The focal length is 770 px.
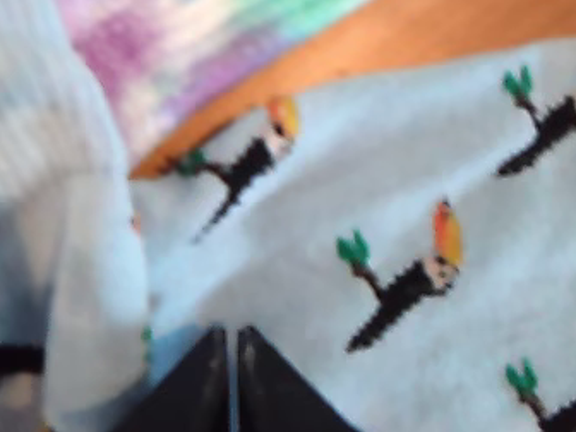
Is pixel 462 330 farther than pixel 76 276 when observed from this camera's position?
Yes

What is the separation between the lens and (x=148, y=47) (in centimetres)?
13.4

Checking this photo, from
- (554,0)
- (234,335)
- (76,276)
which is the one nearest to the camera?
(76,276)

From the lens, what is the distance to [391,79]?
0.145 metres

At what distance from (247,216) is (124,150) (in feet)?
0.081

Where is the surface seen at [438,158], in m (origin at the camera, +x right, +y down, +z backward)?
(0.028, -0.011, -0.147)

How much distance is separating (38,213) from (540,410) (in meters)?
0.101

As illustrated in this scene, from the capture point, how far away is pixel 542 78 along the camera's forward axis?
0.153 meters

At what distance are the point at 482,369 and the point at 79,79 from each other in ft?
0.298

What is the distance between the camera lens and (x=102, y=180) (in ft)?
0.379

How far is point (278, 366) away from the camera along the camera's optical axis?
0.376 feet

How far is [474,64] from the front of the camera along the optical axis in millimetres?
150

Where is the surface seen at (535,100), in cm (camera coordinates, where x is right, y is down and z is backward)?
(4.7, -2.2, -15.2)

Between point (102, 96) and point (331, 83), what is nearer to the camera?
point (102, 96)

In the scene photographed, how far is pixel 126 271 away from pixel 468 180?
0.068 meters

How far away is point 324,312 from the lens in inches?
5.60

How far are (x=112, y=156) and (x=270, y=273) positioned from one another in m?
0.038

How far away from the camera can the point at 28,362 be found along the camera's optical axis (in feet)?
0.381

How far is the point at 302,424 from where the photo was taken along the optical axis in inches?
3.82

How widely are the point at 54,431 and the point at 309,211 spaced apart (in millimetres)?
57

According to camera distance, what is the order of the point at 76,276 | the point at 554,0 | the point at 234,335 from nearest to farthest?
the point at 76,276 < the point at 234,335 < the point at 554,0

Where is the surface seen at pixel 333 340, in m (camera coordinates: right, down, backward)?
(0.008, 0.022, -0.143)

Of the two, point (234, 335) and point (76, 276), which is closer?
point (76, 276)
